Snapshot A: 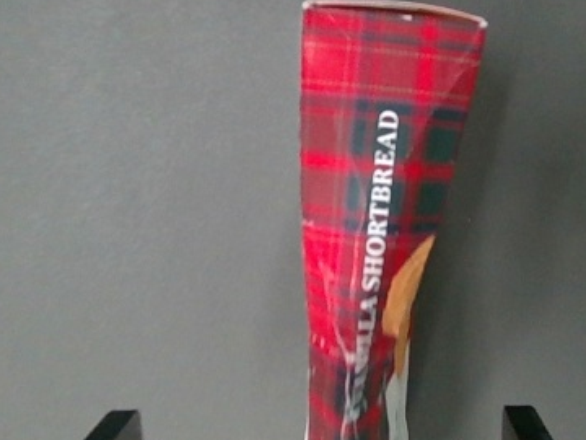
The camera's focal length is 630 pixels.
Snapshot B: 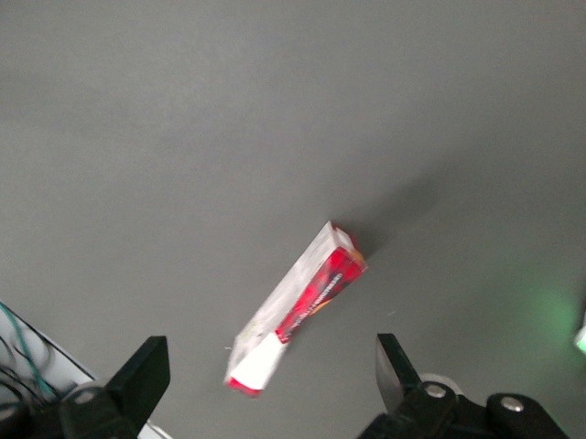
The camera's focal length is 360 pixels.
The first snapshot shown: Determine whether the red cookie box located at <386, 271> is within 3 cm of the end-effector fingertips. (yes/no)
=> no
